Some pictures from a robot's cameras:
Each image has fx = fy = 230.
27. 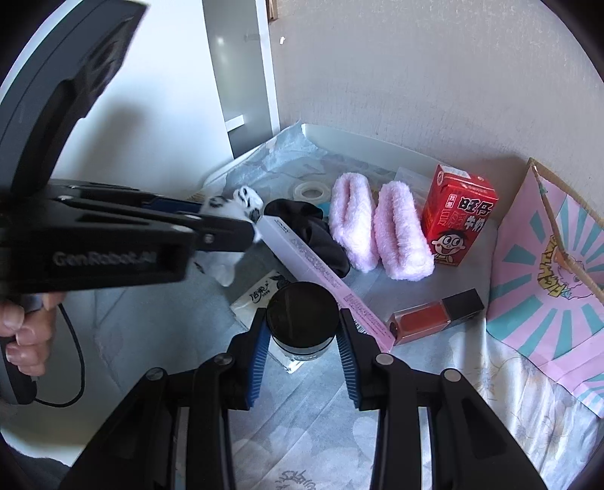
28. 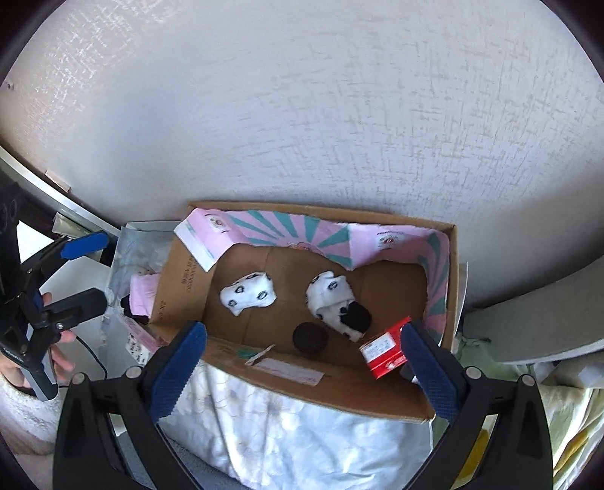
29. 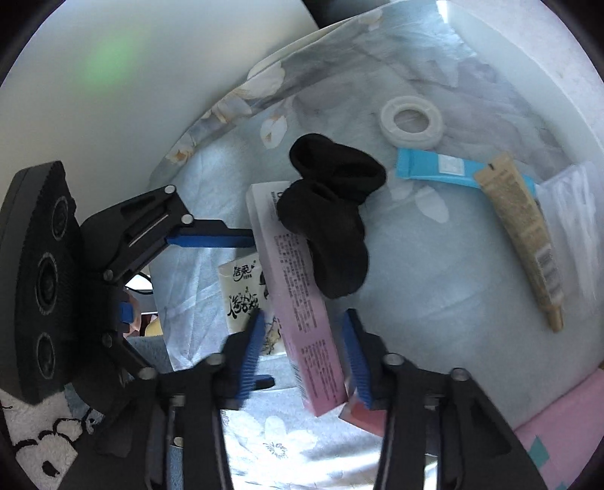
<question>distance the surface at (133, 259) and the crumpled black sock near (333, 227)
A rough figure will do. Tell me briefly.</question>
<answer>Looks like 11 cm.</answer>
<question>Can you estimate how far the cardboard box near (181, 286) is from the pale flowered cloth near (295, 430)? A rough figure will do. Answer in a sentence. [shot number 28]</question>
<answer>It comes to 24 cm.</answer>
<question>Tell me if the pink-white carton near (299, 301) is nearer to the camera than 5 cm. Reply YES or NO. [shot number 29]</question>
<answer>NO</answer>
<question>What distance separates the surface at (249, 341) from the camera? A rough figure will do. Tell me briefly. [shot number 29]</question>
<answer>9 cm, roughly.</answer>
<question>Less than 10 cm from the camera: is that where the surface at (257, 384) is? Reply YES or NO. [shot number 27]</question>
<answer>YES</answer>
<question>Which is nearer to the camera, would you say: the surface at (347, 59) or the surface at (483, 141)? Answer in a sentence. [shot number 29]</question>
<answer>Pretty sure it's the surface at (483, 141).</answer>
